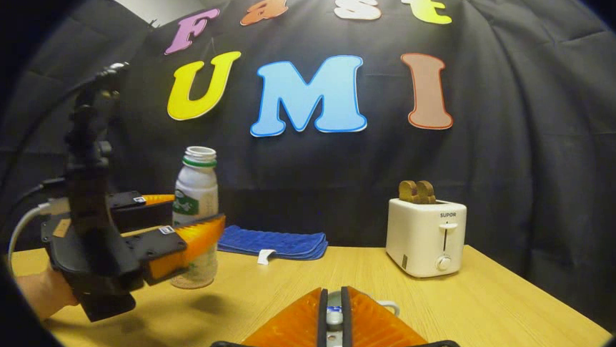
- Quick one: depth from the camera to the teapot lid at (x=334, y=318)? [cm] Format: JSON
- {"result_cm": 9.2}
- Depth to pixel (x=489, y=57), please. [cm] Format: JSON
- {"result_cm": 50.5}
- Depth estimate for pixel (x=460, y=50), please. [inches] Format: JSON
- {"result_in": 22.8}
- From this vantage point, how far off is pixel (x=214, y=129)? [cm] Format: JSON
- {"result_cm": 72.2}
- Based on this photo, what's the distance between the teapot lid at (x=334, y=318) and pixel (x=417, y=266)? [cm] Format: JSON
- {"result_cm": 34.4}
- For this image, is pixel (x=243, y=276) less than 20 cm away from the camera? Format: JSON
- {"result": false}
